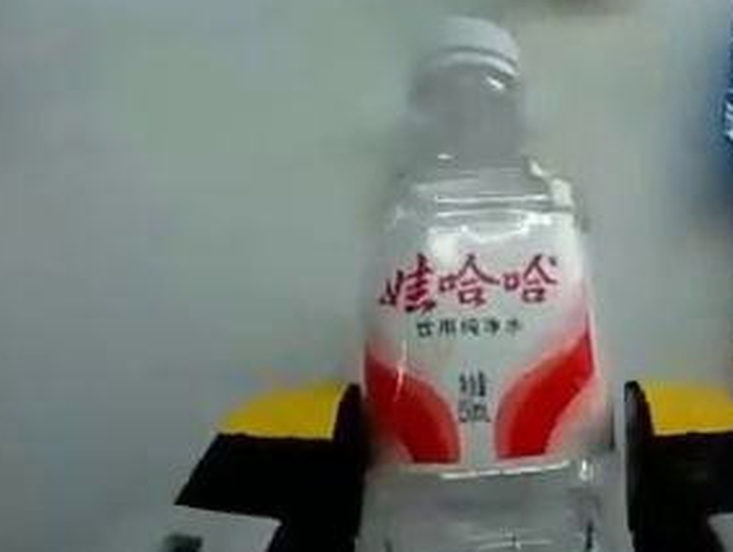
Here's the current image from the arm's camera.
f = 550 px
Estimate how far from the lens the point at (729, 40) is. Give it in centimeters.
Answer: 17.3 cm.
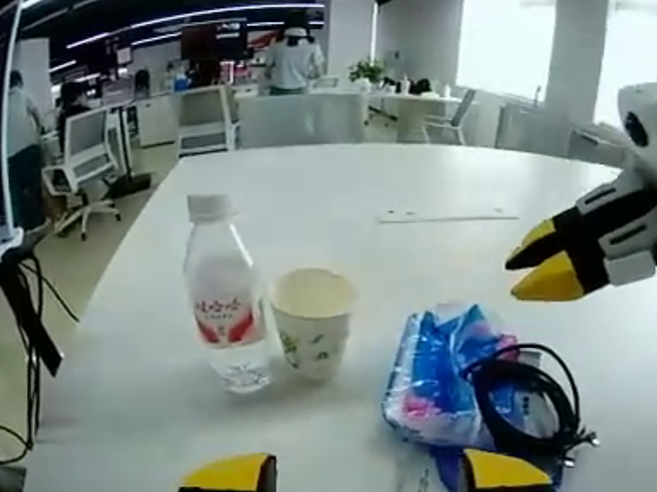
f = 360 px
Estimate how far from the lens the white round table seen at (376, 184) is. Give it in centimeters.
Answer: 77.9 cm.
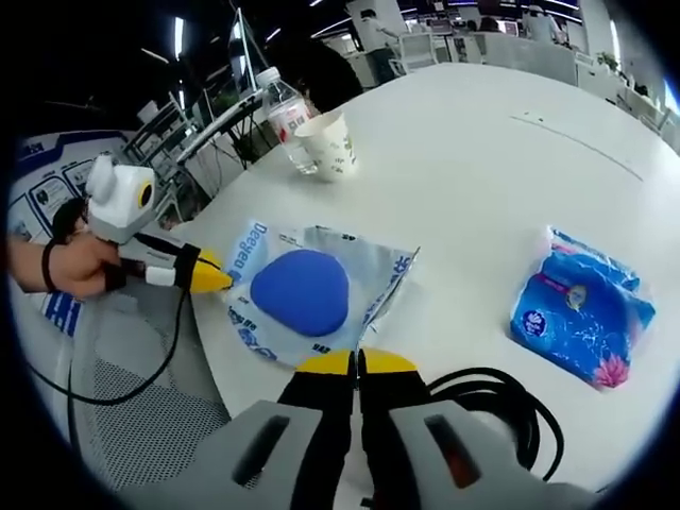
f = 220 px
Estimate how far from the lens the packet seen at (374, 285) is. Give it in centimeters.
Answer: 17.1 cm.
